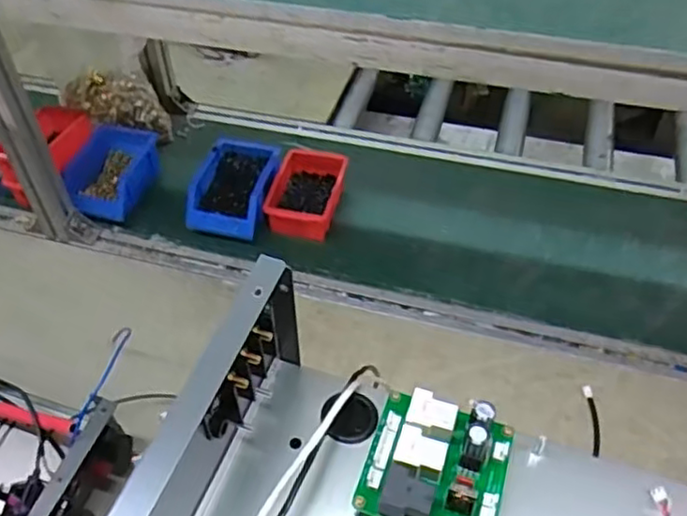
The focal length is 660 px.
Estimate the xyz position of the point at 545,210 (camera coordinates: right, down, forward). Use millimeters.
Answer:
(299, -70, 989)

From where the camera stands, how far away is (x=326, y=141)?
1.11m

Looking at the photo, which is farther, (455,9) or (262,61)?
(262,61)

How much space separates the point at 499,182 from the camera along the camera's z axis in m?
1.04

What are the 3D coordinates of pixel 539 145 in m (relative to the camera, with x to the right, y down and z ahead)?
(0.428, -0.245, 1.455)

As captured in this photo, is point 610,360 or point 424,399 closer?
point 424,399

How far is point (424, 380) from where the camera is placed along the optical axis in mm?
799

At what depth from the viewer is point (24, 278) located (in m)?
0.89

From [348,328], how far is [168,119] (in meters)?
0.53

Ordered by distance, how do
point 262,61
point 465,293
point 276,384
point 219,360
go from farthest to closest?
point 262,61 > point 465,293 > point 276,384 > point 219,360

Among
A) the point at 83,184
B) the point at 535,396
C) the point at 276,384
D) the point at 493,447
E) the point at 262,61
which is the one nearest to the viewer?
the point at 493,447

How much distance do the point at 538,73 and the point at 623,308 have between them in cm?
39.7

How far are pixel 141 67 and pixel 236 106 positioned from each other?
0.19m

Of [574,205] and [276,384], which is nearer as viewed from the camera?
[276,384]

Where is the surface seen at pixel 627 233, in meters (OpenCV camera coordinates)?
(0.407, -0.036, 0.957)

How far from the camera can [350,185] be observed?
1015 mm

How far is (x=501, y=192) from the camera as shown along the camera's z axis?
1.02m

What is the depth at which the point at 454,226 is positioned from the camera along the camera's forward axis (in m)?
0.98

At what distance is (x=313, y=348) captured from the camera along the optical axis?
81.8cm

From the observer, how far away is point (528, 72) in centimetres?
61.7

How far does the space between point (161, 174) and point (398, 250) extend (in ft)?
1.30

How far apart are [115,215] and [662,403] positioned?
2.549 feet

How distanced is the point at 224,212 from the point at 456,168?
0.39 m
